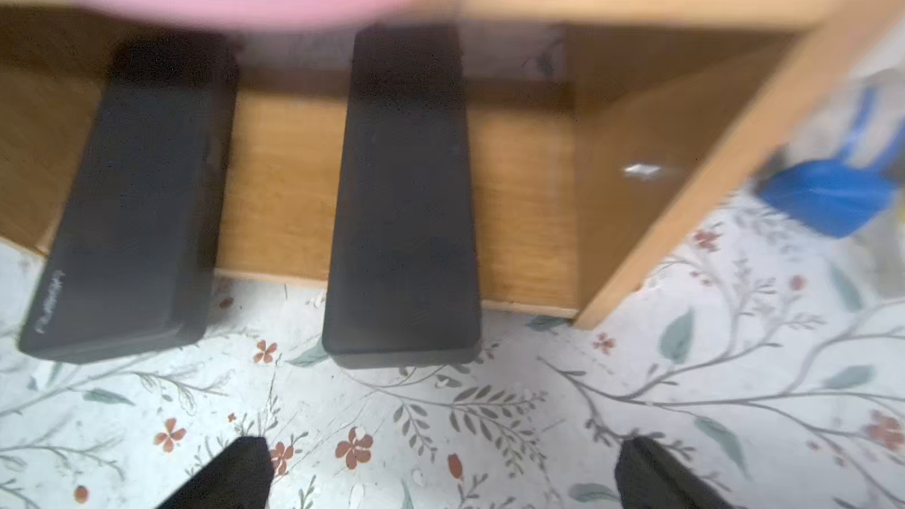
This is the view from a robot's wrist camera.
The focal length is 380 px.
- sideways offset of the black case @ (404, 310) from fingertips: 2cm left
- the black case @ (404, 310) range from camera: 17cm
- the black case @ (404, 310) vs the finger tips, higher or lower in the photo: higher
